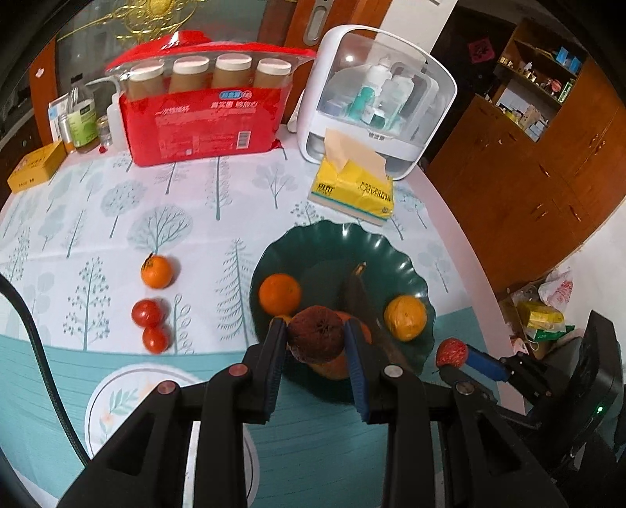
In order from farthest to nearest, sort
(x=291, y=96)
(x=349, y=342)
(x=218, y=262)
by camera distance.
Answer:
(x=291, y=96), (x=218, y=262), (x=349, y=342)

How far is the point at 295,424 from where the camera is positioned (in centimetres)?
20.9

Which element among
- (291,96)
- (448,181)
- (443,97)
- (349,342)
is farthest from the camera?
(448,181)

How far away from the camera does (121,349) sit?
192 mm

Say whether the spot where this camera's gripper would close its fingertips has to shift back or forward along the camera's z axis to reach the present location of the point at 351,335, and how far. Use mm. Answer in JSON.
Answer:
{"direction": "back", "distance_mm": 25}

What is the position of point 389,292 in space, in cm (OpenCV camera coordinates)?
(10.7, 3.8, 31.9)

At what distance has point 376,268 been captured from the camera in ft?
1.098

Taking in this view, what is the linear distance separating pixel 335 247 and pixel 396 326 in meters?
0.135

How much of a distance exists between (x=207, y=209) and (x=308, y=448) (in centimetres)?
33.3

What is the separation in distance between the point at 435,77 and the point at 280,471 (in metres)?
0.630

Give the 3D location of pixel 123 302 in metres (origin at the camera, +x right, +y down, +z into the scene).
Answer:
(-0.222, 0.044, 0.219)

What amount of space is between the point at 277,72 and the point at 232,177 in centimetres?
19.3

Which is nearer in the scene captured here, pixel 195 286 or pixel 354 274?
pixel 195 286

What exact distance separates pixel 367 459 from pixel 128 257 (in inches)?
15.03

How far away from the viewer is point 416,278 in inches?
12.74

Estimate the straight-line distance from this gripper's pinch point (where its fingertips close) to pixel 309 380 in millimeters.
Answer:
117

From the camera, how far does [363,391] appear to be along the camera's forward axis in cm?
7.0

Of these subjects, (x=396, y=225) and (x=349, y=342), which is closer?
(x=349, y=342)

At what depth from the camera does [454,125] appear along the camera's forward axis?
1.550 meters

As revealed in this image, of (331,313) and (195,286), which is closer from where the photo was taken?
(331,313)

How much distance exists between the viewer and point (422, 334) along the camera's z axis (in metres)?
0.283

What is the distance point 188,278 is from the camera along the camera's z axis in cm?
26.1

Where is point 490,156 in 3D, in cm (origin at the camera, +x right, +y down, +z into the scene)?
(132.8, -81.2, 128.4)

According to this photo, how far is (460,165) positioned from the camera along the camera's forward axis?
62.41 inches

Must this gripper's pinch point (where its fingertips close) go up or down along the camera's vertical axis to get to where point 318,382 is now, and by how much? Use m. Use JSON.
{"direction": "down", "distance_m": 0.082}

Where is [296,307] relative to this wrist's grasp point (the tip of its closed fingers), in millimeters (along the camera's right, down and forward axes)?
(-15, 9, 118)

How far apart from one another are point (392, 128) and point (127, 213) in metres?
0.469
